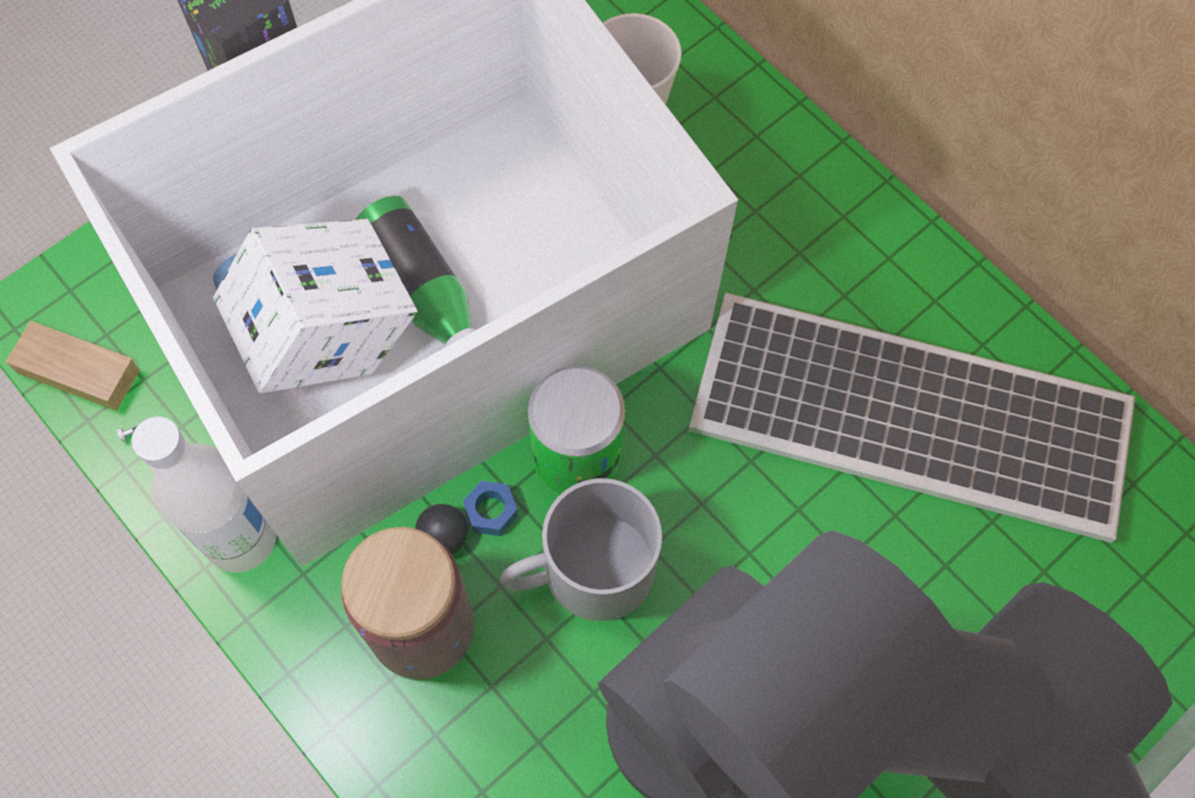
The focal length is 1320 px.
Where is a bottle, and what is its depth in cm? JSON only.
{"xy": [421, 270], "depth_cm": 111.1}
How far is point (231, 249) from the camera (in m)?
1.176
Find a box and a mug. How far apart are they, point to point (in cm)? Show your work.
Box: at (313, 303), depth ≈ 97.3 cm
Mug: at (595, 550), depth ≈ 107.5 cm
Gap across the image ≈ 28.4 cm
Depth gap = 107.5 − 97.3 = 10.2 cm
Straight-line distance = √(gap across the image² + depth gap²) = √(28.4² + 10.2²) = 30.2 cm
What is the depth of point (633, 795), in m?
1.008
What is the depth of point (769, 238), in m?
1.190
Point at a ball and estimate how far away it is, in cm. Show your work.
Location: (444, 525)
Edge pixels: (424, 510), (466, 539)
Size in pixels = √((466 − 424)² + (539 − 510)²) = 51 px
Actual size ≈ 4.1 cm
Depth = focal length × actual size / size in pixels = 1320 × 4.1 / 51 = 106.1 cm
